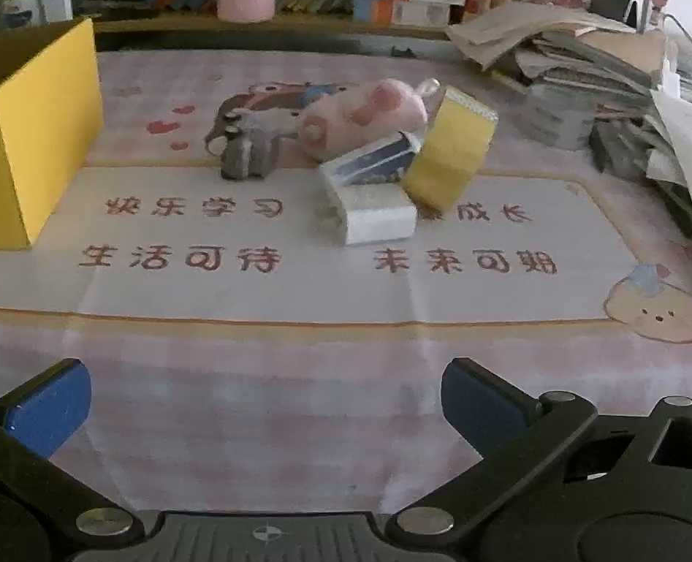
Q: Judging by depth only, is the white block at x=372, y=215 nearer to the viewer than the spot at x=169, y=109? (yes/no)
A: yes
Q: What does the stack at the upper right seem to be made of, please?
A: Mostly paper
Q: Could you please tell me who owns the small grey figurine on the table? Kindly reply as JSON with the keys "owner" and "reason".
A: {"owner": null, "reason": "The photo doesn't show who owns the figurine, so I can't tell."}
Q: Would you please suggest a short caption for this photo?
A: Robot gripper facing a cluttered table
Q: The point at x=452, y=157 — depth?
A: 0.368 m
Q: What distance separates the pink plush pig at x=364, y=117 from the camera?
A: 0.421 m
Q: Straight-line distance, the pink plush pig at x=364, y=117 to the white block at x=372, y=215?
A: 0.102 m
